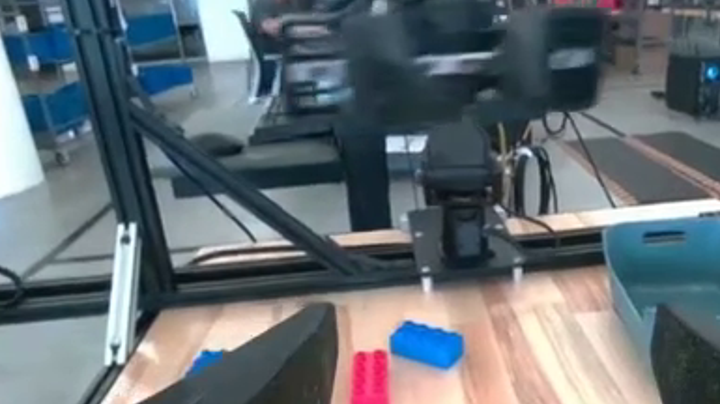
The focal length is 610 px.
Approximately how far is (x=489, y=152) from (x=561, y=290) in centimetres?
17.6

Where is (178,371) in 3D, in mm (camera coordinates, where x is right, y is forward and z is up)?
(-171, 598, -163)

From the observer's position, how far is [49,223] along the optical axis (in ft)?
11.849

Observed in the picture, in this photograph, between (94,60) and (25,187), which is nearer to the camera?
(94,60)

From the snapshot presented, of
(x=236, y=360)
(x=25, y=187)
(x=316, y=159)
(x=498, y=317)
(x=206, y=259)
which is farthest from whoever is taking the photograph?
(x=25, y=187)

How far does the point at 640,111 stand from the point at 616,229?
4.796 m

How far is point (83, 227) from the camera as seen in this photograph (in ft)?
11.494

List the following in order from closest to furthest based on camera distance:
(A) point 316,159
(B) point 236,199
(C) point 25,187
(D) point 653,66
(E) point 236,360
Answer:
(E) point 236,360, (B) point 236,199, (A) point 316,159, (C) point 25,187, (D) point 653,66

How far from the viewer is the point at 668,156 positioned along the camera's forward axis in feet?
12.094

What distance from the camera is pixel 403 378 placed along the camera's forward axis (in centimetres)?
53.9

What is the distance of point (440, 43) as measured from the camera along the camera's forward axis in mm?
337

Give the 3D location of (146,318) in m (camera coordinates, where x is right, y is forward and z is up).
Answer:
(-0.236, 0.706, -0.132)

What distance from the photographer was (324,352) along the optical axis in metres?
0.097

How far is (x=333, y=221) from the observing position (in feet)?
3.758

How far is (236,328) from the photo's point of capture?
66.2cm

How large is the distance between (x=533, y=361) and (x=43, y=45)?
4.969 meters

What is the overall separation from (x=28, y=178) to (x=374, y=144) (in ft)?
12.261

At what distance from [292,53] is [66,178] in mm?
4548

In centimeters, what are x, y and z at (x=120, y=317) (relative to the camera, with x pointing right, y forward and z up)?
(-24.1, 64.5, -11.8)

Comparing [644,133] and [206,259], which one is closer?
[206,259]

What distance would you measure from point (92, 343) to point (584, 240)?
577 millimetres

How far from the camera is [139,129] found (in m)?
0.664

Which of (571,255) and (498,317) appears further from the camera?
(571,255)
